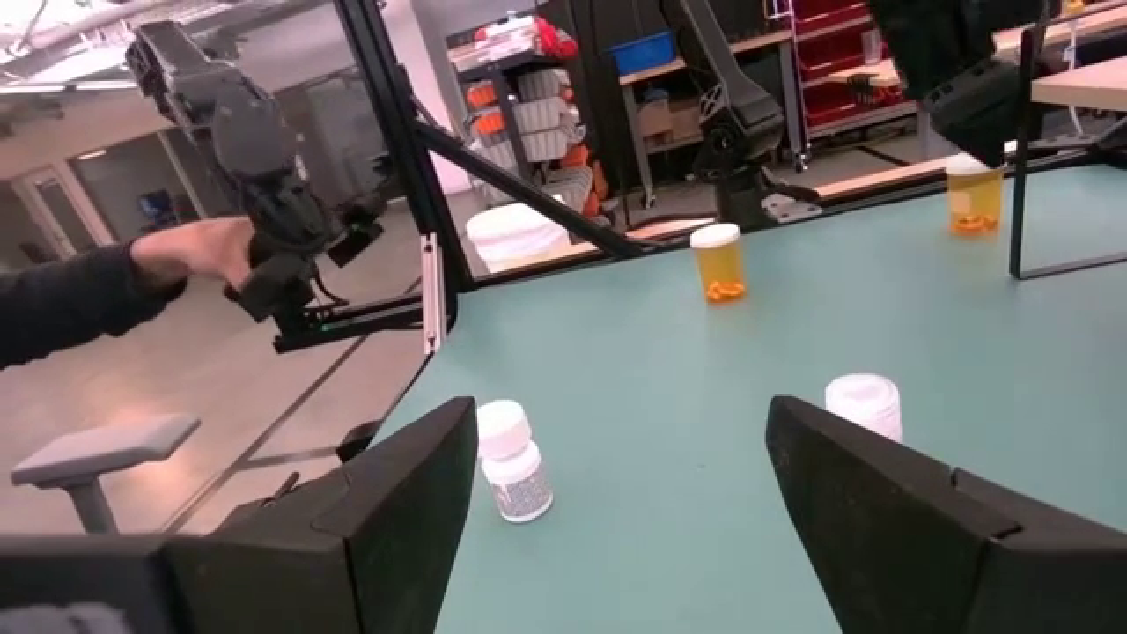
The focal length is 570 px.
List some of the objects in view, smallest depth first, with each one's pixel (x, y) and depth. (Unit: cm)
white pill bottle: [511, 462], 32.6 cm
gray stool: [74, 464], 73.4 cm
red tool cabinet: [828, 32], 345.2 cm
cardboard box: [654, 117], 360.3 cm

